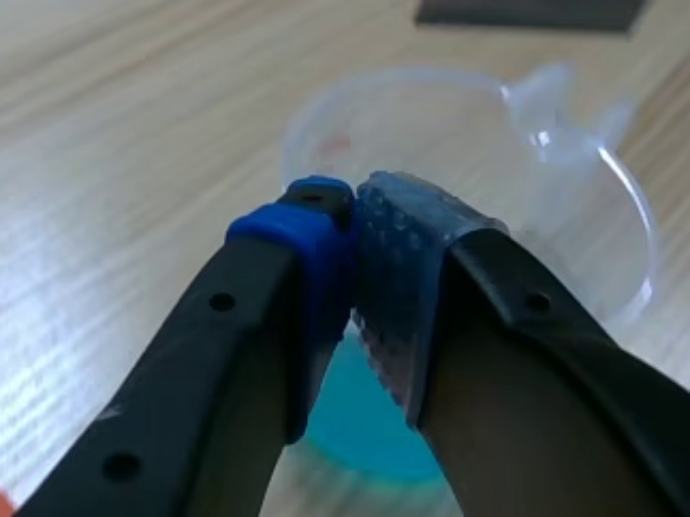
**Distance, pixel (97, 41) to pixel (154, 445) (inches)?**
12.2 in

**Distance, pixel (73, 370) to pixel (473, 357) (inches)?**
7.1 in

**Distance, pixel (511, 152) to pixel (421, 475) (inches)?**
3.8 in

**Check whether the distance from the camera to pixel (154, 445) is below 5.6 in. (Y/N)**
Y

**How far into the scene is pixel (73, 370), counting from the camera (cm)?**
25.1 cm

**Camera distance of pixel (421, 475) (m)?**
0.246 m

